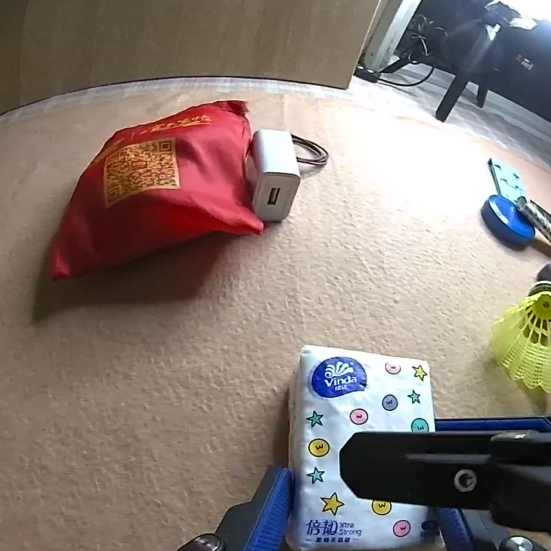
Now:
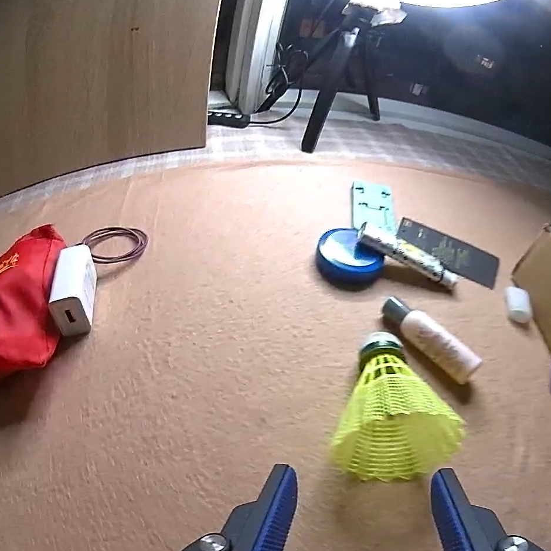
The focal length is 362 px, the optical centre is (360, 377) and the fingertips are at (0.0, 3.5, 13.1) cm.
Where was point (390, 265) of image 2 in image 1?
[538, 236]
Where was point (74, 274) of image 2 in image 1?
[284, 154]
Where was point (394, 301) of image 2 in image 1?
out of view
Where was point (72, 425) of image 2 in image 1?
[275, 310]
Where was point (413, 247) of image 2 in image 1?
out of view
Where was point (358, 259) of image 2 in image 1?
[518, 225]
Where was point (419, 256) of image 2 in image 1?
out of view
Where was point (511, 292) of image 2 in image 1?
out of view
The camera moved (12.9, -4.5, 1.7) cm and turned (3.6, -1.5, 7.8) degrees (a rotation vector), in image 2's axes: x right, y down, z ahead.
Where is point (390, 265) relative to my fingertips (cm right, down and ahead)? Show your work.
In image 1: (538, 236)
Lens distortion: too large to triangulate
Depth: about 28.4 cm
Right of the camera: about 2.5 cm
Down from the camera: about -9.1 cm
From the fingertips = (right, down, depth) - fingertips = (2.5, -9.1, 28.4) - (0.0, 3.5, 13.1) = (2.5, -12.6, 15.3) cm
Between the fingers? no
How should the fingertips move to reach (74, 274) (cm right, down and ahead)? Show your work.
In image 1: (284, 154)
Lens distortion: too large to triangulate
Depth: about 17.2 cm
Right of the camera: about -18.4 cm
Down from the camera: about -6.6 cm
From the fingertips = (right, down, depth) - fingertips = (-18.4, -6.6, 17.2) - (0.0, 3.5, 13.1) = (-18.4, -10.1, 4.1) cm
Between the fingers? no
